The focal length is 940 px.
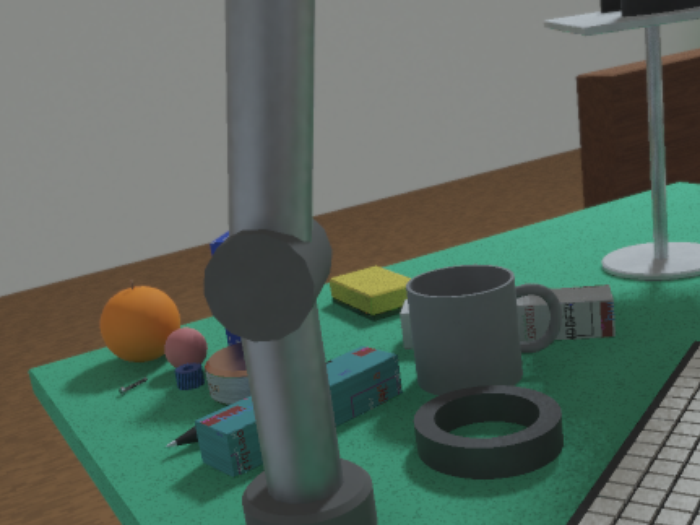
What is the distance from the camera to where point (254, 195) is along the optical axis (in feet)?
1.728

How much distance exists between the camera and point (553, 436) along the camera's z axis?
0.662 m

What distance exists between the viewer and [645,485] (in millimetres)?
587

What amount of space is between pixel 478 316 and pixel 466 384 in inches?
2.34

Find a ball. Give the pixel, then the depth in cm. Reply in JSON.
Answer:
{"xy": [185, 347], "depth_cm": 90.8}

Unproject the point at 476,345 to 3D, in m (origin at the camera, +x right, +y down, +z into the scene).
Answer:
(0.102, 0.067, 0.772)

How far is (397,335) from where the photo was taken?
0.950 m

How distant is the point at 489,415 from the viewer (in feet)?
2.409

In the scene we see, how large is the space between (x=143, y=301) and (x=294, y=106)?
478 millimetres

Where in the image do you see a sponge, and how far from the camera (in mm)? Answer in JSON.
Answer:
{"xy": [371, 293], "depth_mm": 1002}

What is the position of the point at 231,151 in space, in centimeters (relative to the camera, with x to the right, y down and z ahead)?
(-6.7, -6.2, 53.1)

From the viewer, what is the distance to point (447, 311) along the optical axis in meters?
0.767

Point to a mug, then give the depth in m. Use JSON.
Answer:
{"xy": [471, 327], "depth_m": 0.768}

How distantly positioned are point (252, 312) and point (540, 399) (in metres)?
0.272

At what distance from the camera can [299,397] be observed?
560mm

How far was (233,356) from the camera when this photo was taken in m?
0.850
